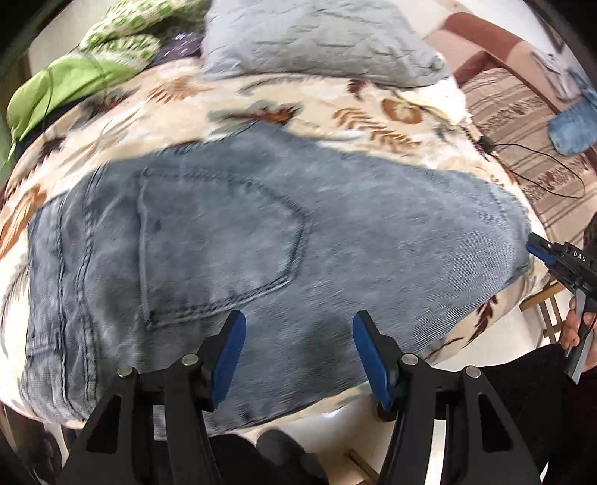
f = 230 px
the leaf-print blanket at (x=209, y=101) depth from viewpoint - 29 cm.
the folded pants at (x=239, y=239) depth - 15 cm.
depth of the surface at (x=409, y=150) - 29 cm.
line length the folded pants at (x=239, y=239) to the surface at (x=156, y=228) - 6 cm.
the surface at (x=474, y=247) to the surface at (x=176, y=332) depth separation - 9 cm.
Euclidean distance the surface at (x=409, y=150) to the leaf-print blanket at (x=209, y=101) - 32 cm.
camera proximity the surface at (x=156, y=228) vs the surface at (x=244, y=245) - The surface at (x=156, y=228).
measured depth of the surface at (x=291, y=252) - 16 cm.
